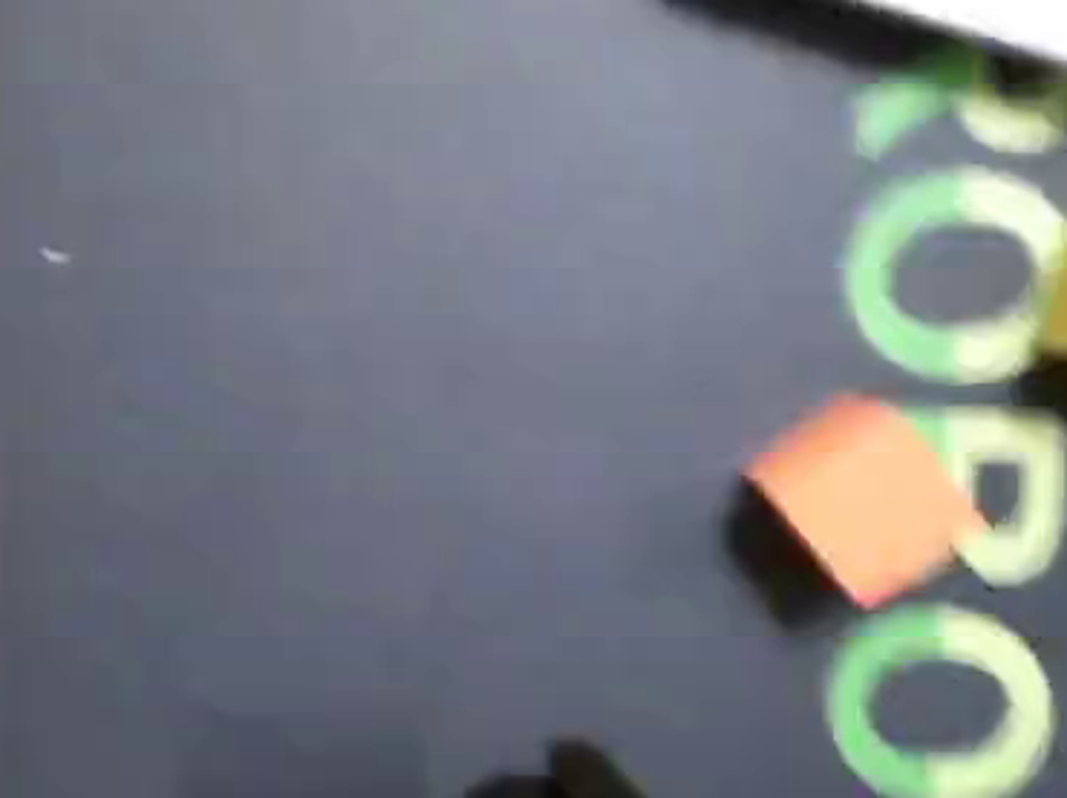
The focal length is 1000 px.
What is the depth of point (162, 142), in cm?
20.4
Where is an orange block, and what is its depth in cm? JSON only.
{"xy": [852, 476], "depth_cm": 17.3}
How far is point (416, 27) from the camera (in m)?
0.200
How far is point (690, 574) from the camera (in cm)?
20.5
